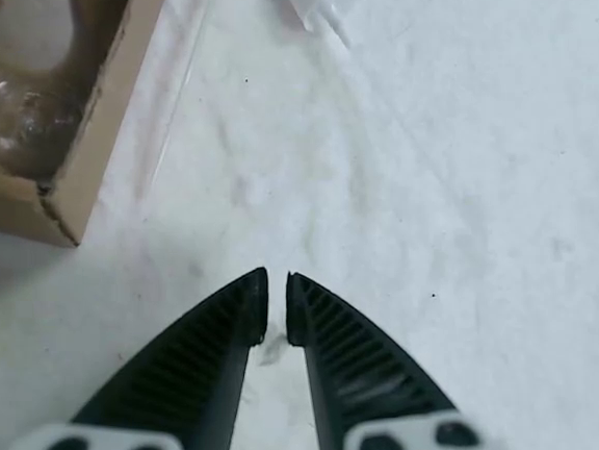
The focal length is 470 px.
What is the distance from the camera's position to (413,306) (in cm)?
20.9

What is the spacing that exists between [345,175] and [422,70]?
0.080m

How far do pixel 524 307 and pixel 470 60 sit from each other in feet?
0.449

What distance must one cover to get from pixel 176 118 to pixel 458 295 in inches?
5.92

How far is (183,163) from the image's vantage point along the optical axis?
200 millimetres

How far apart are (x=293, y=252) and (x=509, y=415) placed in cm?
12.1

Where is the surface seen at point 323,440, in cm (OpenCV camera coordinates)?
(0.5, 4.4, 9.4)

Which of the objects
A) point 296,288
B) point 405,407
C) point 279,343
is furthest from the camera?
point 279,343

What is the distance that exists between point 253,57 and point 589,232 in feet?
0.651

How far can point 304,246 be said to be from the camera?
0.203 metres

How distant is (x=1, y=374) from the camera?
162mm

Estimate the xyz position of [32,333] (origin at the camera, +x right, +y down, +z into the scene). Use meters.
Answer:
(-0.094, 0.038, 0.167)

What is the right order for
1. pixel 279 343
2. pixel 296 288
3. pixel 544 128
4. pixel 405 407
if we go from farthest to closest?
pixel 544 128
pixel 279 343
pixel 296 288
pixel 405 407

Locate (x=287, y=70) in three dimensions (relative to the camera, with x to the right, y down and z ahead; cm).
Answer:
(-0.6, -7.4, 22.7)

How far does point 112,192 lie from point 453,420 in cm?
15.6

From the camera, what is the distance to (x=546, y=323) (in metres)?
0.228

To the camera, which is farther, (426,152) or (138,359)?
(426,152)

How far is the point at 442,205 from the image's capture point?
229 millimetres

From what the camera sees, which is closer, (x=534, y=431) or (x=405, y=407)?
(x=405, y=407)

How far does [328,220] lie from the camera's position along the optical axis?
8.26 inches

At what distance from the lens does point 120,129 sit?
19.5 centimetres

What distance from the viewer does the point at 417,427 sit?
7.9 cm

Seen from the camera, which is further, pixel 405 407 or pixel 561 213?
pixel 561 213
